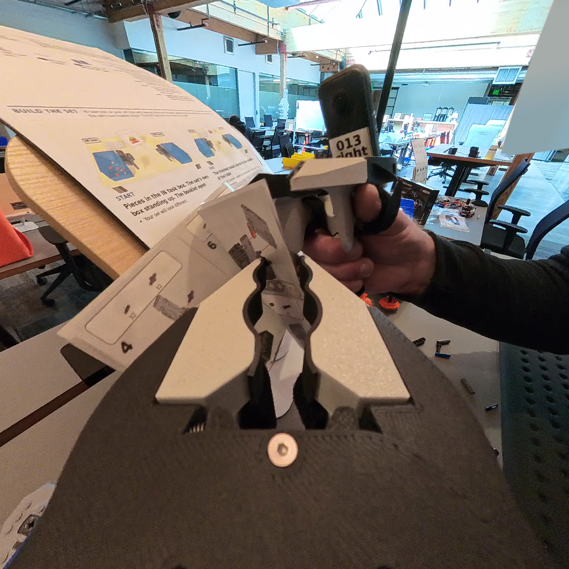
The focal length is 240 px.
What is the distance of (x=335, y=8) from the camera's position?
4680 mm

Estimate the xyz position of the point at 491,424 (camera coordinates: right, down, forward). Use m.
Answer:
(0.285, 0.193, 0.329)

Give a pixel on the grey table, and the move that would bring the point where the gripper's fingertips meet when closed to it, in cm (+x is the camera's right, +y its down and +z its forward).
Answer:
[30,385], offset (-36.7, 16.1, 19.4)

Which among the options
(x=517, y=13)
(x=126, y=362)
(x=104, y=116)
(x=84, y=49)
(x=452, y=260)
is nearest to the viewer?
(x=126, y=362)

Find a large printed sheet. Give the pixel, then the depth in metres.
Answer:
(123, 138), 0.204 metres

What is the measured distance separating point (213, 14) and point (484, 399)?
7.59 m

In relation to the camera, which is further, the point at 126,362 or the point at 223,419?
the point at 126,362

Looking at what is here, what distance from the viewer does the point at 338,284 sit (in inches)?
4.21

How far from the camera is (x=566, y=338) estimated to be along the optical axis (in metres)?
0.27

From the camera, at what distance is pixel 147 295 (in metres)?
0.16

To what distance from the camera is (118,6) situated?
487.5 cm

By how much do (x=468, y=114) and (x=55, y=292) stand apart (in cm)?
724.5

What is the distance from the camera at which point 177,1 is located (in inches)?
168.64

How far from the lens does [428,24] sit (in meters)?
4.25

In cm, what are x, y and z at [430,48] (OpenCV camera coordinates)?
(282.2, -456.4, 461.5)

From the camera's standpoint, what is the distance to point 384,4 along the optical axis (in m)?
4.47

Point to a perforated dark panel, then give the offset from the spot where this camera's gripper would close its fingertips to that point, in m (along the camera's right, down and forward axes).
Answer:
(538, 400), offset (0.362, 0.181, 0.188)

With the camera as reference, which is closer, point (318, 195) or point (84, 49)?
point (318, 195)

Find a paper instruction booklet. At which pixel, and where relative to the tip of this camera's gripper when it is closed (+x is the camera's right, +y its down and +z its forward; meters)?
(240,228), offset (-0.027, -0.019, -0.008)

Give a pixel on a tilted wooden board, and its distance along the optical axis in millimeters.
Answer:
[70, 209], 152 millimeters

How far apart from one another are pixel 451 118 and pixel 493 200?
3.71 metres

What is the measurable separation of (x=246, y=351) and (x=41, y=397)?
1.435 ft
